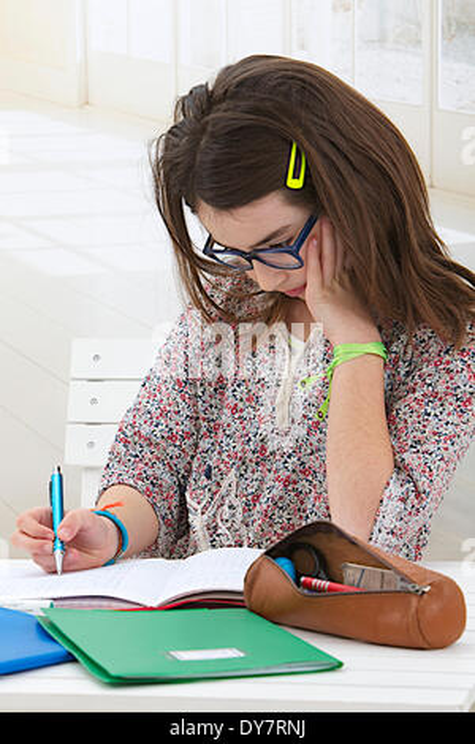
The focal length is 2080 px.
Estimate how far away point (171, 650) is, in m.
2.03
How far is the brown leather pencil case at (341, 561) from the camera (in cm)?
207.0
